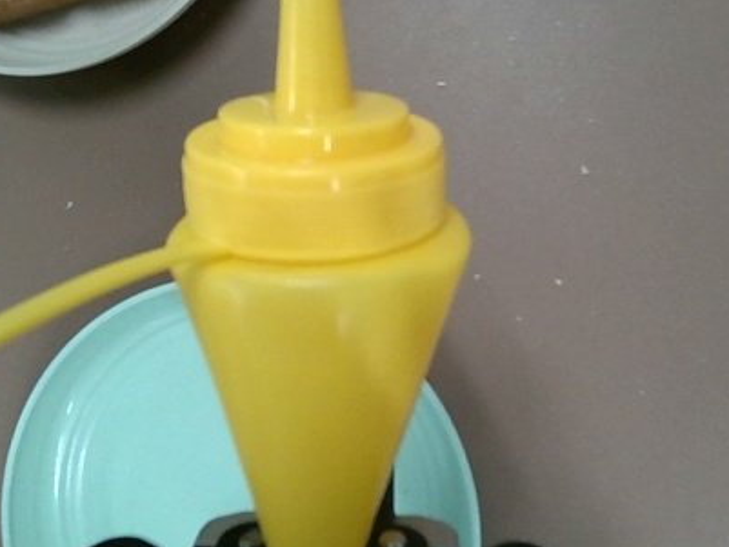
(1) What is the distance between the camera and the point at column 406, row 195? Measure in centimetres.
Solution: Somewhere near 9.6 centimetres.
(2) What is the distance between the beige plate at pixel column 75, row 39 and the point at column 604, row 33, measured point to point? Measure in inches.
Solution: Just about 9.1 inches.
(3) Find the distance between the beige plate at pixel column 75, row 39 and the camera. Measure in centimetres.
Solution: 31.3 centimetres from the camera.
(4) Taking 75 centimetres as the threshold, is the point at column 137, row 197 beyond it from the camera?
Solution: no
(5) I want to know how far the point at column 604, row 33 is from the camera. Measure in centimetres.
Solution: 27.8 centimetres or so.
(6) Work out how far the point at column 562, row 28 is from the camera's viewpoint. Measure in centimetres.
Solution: The camera is 28.1 centimetres from the point at column 562, row 28.
